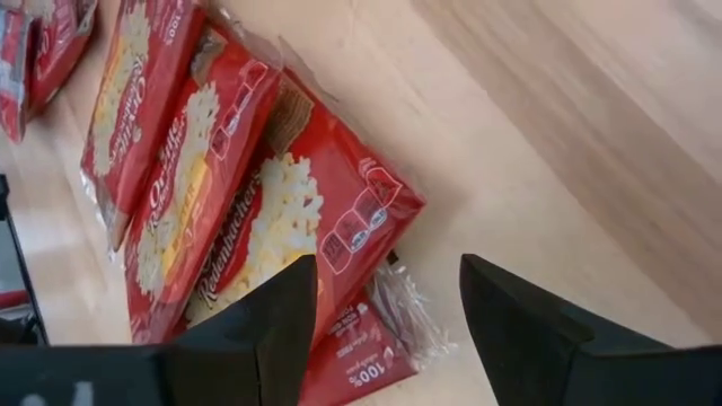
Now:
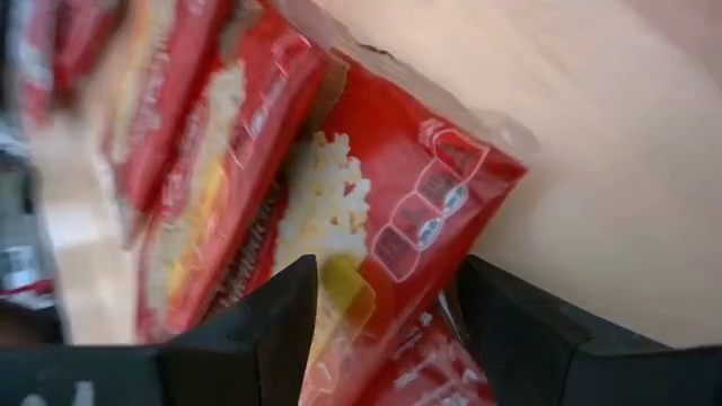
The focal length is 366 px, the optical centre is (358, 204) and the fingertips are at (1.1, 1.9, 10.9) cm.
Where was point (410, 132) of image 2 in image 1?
[353, 164]
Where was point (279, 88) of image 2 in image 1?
[246, 99]
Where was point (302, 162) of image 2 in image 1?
[274, 174]
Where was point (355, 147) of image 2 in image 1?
[314, 169]
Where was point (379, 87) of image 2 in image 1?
[334, 125]
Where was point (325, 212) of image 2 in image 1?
[288, 217]
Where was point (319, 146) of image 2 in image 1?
[288, 165]
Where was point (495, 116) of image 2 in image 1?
[406, 164]
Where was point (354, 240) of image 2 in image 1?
[308, 241]
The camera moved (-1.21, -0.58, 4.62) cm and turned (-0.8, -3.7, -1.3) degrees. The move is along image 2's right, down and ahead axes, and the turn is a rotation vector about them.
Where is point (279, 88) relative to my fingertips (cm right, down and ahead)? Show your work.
Match in image 1: (246, 99)
Lens distortion: small
With the camera's turn undone = (246, 99) rotated by (0.8, 3.7, 1.3) degrees = (273, 93)
Disparity in x = 273 - 279 = -6 px, too small to triangulate
Estimated depth ≈ 11.8 cm
Right of the camera = (x - centre x) * depth / focal length = (279 - 358) * 11.8 / 366 = -2.5 cm
Down from the camera = (y - centre y) * depth / focal length = (88 - 204) * 11.8 / 366 = -3.7 cm
From the fingertips = (right, down, depth) - fingertips = (-2.5, -3.7, 11.8) - (1.1, 1.9, 10.9) = (-3.6, -5.6, 0.9) cm
Would the fingertips close on that exact spot? no
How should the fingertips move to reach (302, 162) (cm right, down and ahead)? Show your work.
Match in image 1: (274, 174)
Lens distortion: small, but there's too little parallax to triangulate reliably
Estimated depth ≈ 12.5 cm
Right of the camera = (x - centre x) * depth / focal length = (302 - 358) * 12.5 / 366 = -1.9 cm
Down from the camera = (y - centre y) * depth / focal length = (162 - 204) * 12.5 / 366 = -1.4 cm
From the fingertips = (right, down, depth) - fingertips = (-1.9, -1.4, 12.5) - (1.1, 1.9, 10.9) = (-3.0, -3.3, 1.6) cm
Would the fingertips close on that exact spot? no
